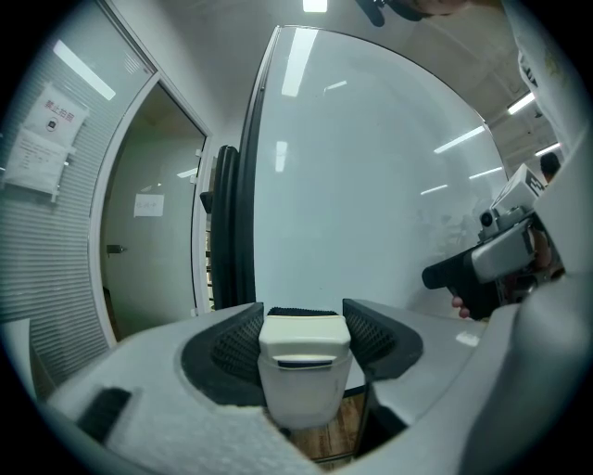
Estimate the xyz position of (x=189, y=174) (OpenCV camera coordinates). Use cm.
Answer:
(-110.8, -62.2, 113.5)

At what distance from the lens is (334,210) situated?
0.143m

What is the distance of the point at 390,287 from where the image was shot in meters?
0.147

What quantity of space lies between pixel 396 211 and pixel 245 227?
0.571ft

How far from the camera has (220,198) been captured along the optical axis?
0.119m

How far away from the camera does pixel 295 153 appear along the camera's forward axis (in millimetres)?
141

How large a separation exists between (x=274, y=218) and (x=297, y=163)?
65 millimetres

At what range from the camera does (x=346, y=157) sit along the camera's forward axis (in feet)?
0.484

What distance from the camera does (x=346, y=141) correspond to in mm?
149

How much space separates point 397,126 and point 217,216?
0.924ft

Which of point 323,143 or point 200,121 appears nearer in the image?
point 323,143

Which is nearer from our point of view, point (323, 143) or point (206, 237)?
point (323, 143)

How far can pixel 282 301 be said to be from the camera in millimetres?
132

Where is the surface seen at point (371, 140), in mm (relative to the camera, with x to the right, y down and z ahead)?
(96, -127, 152)

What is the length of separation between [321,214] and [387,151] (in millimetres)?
135

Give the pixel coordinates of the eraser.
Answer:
(303, 371)

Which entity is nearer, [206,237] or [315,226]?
[315,226]

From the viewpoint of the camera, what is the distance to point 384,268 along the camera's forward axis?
146 millimetres
